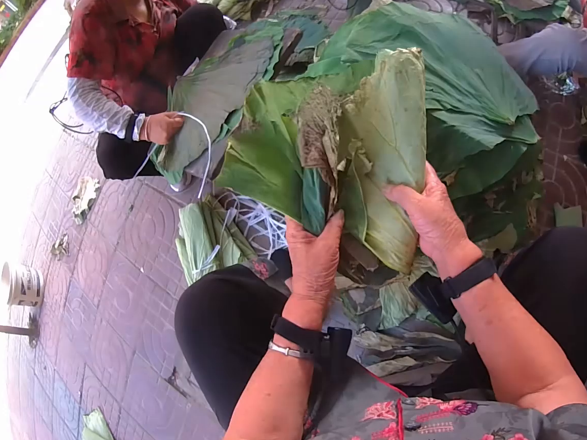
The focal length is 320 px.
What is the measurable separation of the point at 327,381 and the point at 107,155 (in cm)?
81.9

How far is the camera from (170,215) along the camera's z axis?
1.14m

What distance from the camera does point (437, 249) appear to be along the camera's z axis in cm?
33.7

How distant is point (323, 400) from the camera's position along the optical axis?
37.8 cm

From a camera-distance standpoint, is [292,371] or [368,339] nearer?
[292,371]

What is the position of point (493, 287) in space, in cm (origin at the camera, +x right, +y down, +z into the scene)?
(21.7, 7.8, 29.0)

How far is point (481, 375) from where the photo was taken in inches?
12.36

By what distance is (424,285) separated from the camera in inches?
14.42

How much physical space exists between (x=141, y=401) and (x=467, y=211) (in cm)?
133.1

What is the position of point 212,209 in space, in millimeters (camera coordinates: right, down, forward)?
(-263, -32, 993)

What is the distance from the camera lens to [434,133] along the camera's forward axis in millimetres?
467

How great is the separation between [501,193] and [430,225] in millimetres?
427

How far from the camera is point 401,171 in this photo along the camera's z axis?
37.7 cm

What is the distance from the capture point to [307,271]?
0.37 m

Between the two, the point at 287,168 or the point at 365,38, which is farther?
the point at 365,38

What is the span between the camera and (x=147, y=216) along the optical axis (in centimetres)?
118.1

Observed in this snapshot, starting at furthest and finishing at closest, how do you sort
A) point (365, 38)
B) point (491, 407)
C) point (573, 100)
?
point (573, 100)
point (365, 38)
point (491, 407)

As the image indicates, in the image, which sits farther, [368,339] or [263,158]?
[368,339]

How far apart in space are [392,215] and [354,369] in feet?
0.74

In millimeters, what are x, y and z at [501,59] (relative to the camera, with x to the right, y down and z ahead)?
(449, -359, 517)

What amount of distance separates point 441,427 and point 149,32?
1037 mm

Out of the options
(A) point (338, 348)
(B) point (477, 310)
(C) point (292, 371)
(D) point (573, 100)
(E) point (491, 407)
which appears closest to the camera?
(E) point (491, 407)

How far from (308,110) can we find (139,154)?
64.1cm
